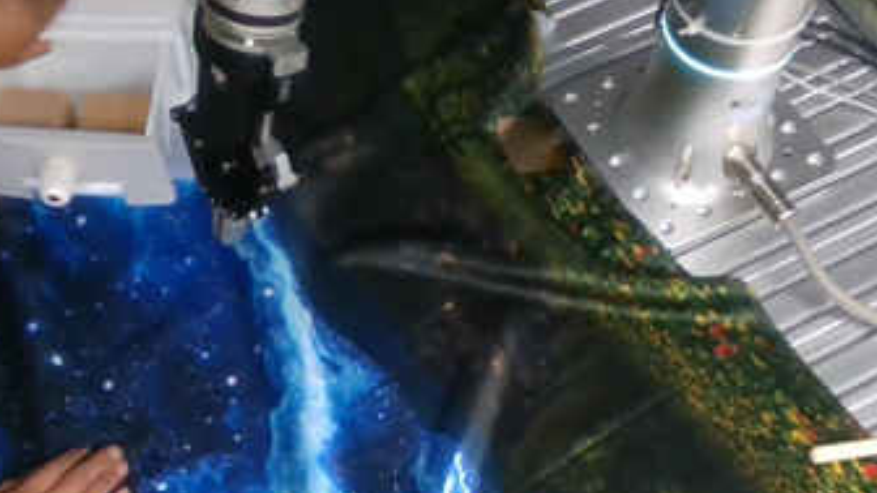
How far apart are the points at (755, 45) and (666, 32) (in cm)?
8.9
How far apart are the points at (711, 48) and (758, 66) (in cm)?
4.8
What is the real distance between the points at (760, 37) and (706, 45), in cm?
4.8
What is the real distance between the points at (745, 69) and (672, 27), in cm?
7.6
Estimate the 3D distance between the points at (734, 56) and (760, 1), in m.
0.067
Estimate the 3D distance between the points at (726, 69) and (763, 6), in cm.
7.9
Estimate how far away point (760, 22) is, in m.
1.018
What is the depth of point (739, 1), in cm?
100.3
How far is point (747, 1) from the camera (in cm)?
100.0
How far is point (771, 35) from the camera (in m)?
1.034
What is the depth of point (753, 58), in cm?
105.8
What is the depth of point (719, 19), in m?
1.028
